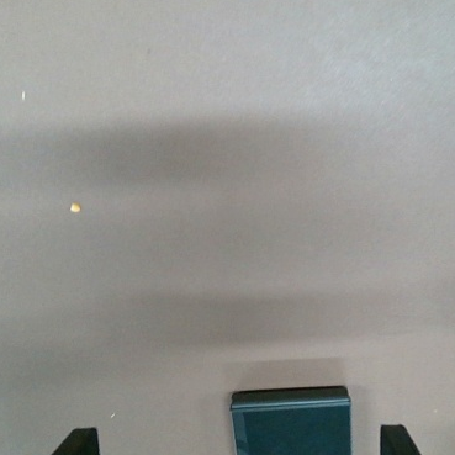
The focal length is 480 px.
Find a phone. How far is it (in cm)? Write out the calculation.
Pixel: (295, 450)
Edge pixels: (237, 454), (350, 447)
Apparent size = √((350 − 237)² + (454 − 447)²) = 113 px
Physical size ≈ 6.9 cm
Distance = focal length × physical size / apparent size = 480 × 6.9 / 113 = 29.3 cm
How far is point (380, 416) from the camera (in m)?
0.30
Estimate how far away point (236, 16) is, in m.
0.23
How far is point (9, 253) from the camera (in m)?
0.27
